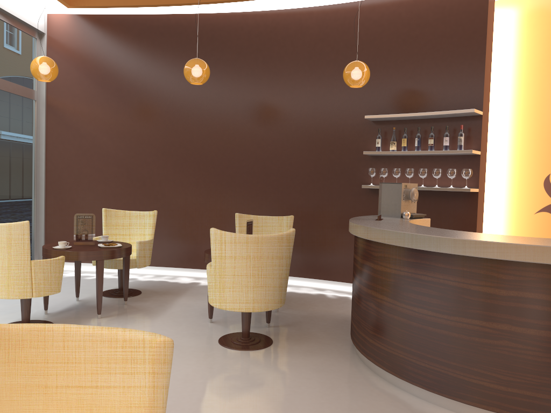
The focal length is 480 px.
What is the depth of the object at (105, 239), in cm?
534.0
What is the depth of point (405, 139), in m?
5.787
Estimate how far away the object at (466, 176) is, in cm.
537.5
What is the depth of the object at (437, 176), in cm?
559.5
